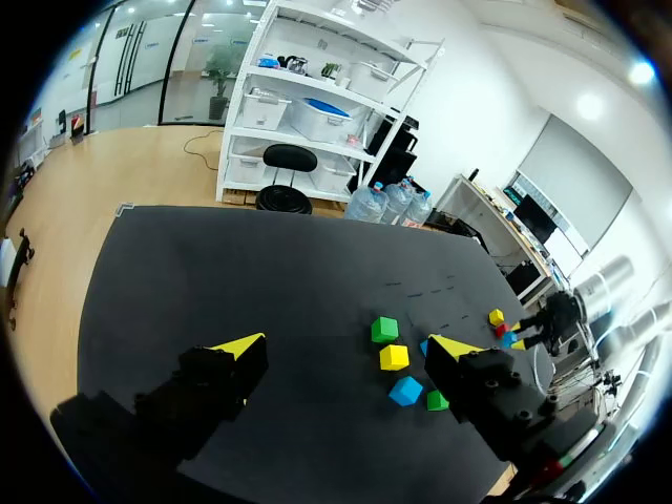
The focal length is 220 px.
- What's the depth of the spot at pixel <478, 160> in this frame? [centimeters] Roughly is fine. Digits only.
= 234
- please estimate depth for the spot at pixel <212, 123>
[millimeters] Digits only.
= 2241
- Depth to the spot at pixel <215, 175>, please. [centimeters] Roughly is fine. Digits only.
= 157
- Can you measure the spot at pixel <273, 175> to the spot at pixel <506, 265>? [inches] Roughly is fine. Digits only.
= 124
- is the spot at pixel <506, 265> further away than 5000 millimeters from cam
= No
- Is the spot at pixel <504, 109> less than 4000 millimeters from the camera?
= Yes
